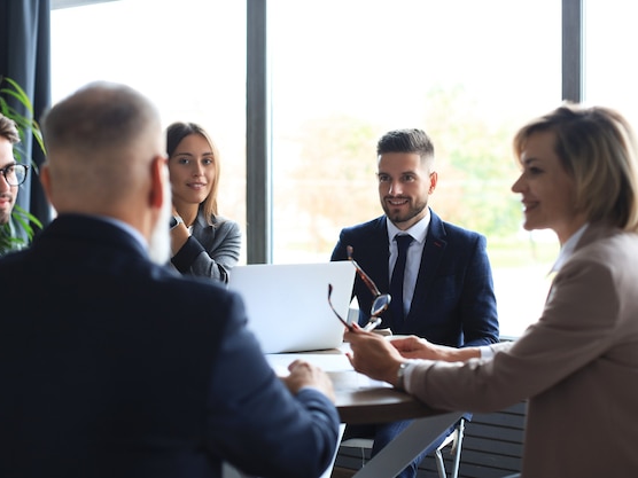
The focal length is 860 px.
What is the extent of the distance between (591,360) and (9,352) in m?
1.12

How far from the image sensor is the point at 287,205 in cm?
416

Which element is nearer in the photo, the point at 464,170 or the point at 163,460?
the point at 163,460

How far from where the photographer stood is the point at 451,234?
2.95 meters

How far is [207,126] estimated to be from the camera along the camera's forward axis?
4.29 m

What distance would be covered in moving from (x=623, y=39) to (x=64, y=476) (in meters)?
2.89

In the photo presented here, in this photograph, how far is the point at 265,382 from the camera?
3.96 feet

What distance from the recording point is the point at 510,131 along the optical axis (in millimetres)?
3580

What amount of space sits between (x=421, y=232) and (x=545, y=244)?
797mm

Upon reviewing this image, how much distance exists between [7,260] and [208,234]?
1.91m

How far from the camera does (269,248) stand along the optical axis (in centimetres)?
418

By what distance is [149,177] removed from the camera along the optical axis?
1.28 meters

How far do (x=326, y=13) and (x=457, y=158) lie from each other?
935 millimetres

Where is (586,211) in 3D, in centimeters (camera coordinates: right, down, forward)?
(57, -6, 185)

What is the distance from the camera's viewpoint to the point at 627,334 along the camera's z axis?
1.71 m

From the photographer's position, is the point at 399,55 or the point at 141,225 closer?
the point at 141,225

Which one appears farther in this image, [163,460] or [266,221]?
[266,221]

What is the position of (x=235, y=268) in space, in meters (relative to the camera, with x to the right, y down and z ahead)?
(-0.22, 0.08, 2.23)

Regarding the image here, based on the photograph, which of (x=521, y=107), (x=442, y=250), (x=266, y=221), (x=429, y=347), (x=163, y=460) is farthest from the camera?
(x=266, y=221)

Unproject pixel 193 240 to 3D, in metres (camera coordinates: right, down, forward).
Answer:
(-0.42, 0.00, 2.87)

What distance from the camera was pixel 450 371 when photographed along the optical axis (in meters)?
1.82

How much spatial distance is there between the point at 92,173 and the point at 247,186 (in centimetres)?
295

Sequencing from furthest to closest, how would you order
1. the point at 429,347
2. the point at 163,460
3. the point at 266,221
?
the point at 266,221, the point at 429,347, the point at 163,460
